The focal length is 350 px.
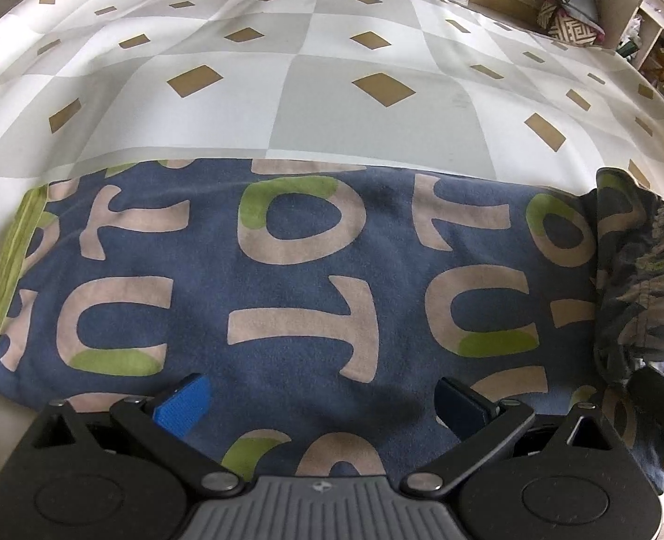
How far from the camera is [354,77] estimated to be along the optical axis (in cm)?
27.9

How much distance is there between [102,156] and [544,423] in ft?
1.015

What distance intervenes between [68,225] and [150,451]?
0.186 metres

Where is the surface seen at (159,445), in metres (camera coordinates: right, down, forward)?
(-0.041, 0.041, 0.067)

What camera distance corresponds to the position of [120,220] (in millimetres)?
181

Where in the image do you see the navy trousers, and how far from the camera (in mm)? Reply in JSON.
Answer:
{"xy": [300, 281], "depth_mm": 178}

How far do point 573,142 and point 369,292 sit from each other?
0.304 meters

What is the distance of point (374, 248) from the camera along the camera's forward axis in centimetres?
19.2

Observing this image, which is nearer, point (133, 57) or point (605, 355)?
point (605, 355)

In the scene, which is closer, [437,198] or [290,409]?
[290,409]

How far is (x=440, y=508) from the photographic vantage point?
0.050 metres

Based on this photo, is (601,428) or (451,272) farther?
(451,272)

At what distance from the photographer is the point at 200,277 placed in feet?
0.564

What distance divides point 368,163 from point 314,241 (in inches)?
3.04

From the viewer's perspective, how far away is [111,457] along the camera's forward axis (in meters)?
0.057

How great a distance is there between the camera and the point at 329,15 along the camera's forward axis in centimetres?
42.6

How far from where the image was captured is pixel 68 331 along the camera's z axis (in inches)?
5.77

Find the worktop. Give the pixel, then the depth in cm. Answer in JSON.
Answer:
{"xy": [365, 28], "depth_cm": 41.0}

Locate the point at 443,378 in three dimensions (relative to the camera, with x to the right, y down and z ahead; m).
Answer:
(0.046, 0.044, 0.134)
